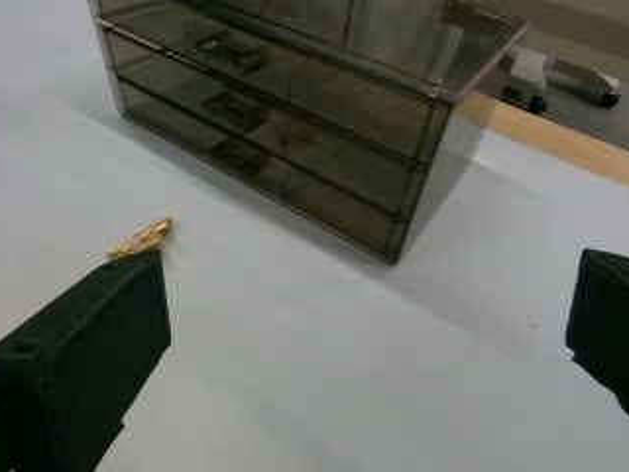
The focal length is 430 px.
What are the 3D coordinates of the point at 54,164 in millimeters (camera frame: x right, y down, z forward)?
(-168, -47, 281)

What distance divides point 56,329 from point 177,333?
15.0 cm

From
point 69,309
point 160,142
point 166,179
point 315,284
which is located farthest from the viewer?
point 160,142

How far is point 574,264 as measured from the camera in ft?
0.841

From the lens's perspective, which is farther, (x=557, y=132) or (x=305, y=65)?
(x=557, y=132)

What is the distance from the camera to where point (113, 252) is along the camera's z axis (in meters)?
0.232

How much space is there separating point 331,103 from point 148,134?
16.7 centimetres

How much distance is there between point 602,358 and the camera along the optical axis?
0.081 m

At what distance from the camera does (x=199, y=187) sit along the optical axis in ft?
0.907

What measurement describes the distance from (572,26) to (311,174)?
1.240 metres

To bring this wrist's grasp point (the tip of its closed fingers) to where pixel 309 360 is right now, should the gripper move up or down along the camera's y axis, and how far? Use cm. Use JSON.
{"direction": "down", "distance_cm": 5.2}

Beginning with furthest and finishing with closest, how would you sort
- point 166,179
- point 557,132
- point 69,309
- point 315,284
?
point 557,132
point 166,179
point 315,284
point 69,309

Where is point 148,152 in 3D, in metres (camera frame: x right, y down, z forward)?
(-0.114, -0.057, 0.297)

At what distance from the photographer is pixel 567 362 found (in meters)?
0.210

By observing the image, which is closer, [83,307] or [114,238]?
[83,307]

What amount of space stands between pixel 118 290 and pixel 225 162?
21.0 cm

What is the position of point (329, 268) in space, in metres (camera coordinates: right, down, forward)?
(0.009, 0.018, 0.240)

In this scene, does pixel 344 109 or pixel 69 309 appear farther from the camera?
pixel 344 109

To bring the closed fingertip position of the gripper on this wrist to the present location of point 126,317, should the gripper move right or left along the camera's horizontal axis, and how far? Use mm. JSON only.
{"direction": "left", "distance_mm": 46}

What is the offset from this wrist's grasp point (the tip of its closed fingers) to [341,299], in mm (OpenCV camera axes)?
(1, 27, 114)

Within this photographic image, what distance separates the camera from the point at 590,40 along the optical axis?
1.109 meters

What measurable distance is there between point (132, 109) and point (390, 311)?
0.230 metres

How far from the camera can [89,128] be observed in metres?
0.310

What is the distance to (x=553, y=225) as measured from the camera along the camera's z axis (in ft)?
0.914

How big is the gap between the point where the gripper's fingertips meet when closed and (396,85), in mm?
99

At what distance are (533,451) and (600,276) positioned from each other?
0.451ft

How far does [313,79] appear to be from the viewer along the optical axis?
0.201 meters
